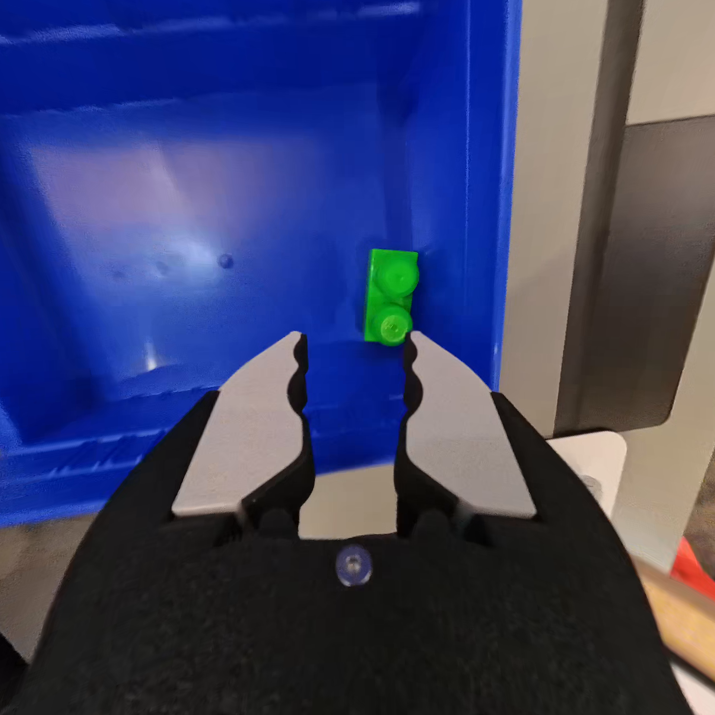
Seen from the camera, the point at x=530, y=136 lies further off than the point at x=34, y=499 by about 0.049 meters.
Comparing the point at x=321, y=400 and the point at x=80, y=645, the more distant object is the point at x=321, y=400.
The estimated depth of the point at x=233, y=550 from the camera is 0.051 meters.
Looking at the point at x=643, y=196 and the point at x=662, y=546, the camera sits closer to the point at x=643, y=196.
